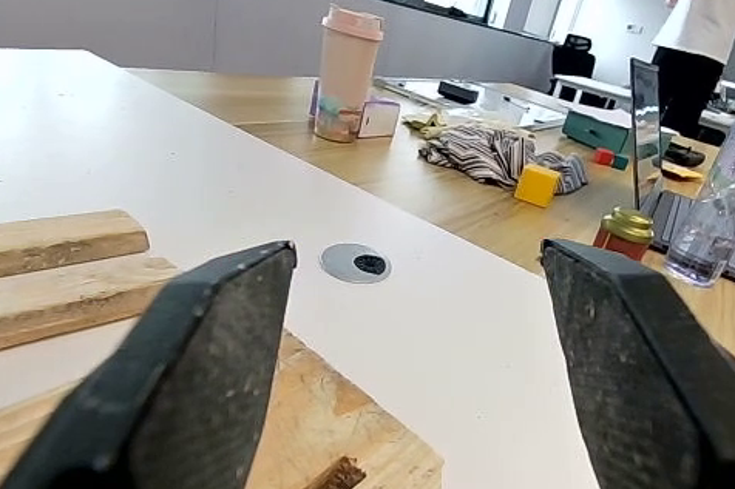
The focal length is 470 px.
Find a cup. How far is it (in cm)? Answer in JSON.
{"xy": [345, 76], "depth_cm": 68.2}
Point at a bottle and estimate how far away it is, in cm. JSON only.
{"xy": [734, 198], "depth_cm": 50.7}
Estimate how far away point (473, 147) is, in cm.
73.3
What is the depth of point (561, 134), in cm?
125.0
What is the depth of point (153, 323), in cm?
6.3
